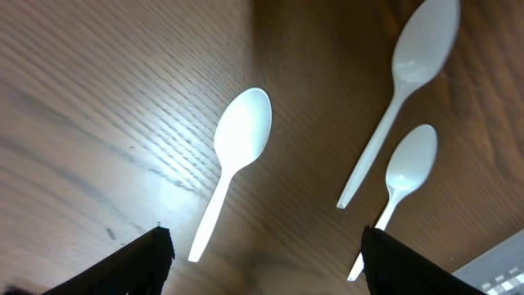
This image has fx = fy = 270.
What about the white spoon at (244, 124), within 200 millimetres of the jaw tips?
Yep

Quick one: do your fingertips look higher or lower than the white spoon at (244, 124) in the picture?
Lower

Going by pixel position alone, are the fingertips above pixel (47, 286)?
Yep

